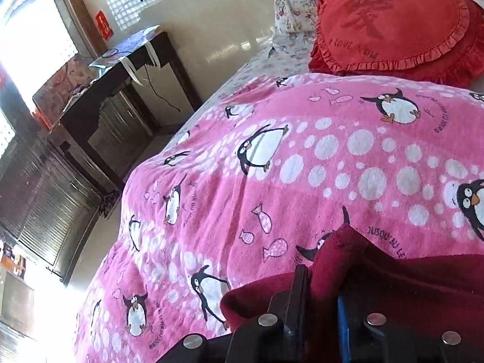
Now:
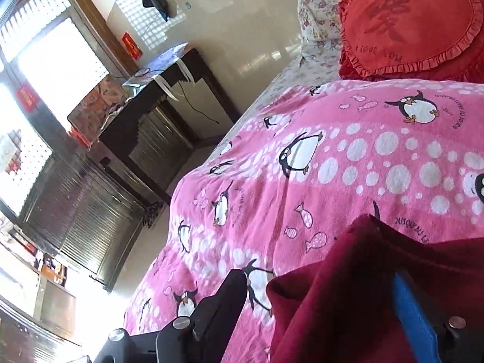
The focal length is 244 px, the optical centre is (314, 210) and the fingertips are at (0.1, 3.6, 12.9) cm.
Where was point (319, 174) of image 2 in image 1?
[282, 173]
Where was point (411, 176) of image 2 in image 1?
[387, 181]
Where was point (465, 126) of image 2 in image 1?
[447, 130]
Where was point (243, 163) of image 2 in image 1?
[199, 155]
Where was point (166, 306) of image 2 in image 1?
[116, 311]
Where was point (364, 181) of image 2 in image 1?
[333, 183]
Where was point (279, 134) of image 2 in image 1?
[239, 125]
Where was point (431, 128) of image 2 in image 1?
[411, 129]
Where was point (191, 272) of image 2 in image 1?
[141, 274]
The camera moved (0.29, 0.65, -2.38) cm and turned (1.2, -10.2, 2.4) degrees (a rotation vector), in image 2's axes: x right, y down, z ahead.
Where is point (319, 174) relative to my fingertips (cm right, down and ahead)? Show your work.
Match in image 1: (282, 173)
Lens distortion: small
With the camera's turn undone = (282, 173) rotated by (-1.2, 10.2, -2.4) degrees = (324, 179)
Shift in x = 324 - 319 = 5 px, too small to triangulate
Depth ≈ 21.1 cm
Right of the camera = (x - centre x) · depth / focal length = (319 - 314) · 21.1 / 244 = 0.4 cm
Down from the camera = (y - centre y) · depth / focal length = (174 - 210) · 21.1 / 244 = -3.1 cm
From the fingertips = (right, down, depth) - fingertips = (0.4, -3.1, 21.1) - (0.1, 3.6, 12.9) = (0.3, -6.7, 8.2) cm
Would the fingertips close on that exact spot? no
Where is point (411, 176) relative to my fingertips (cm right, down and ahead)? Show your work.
Match in image 1: (387, 181)
Lens distortion: too large to triangulate
Depth ≈ 17.1 cm
Right of the camera ≈ 7.2 cm
Down from the camera ≈ -2.5 cm
From the fingertips = (right, down, depth) - fingertips = (7.2, -2.5, 17.1) - (0.1, 3.6, 12.9) = (7.1, -6.1, 4.2) cm
Would the fingertips close on that exact spot? no
